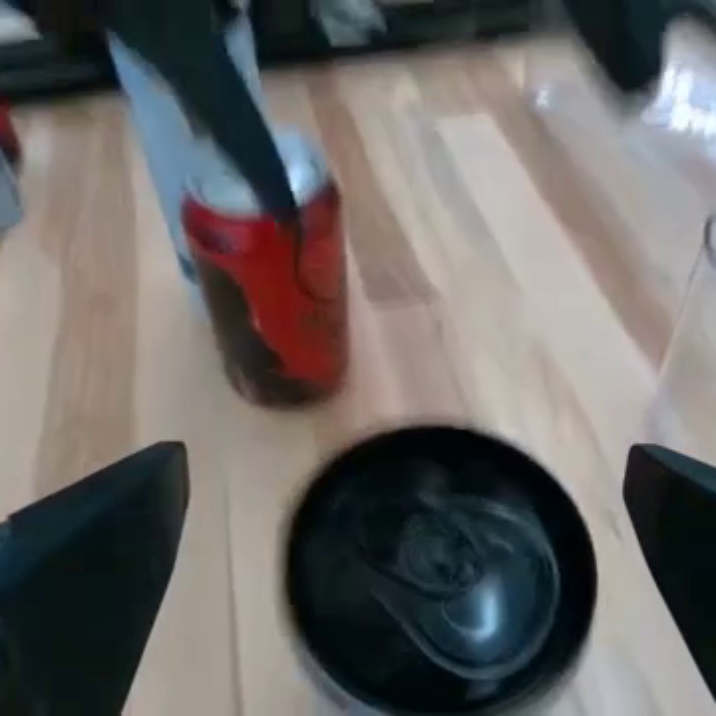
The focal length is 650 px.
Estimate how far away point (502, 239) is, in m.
0.402
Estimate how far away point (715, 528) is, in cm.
8.4
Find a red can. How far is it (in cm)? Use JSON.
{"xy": [269, 269], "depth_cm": 24.8}
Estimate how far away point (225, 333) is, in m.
0.285
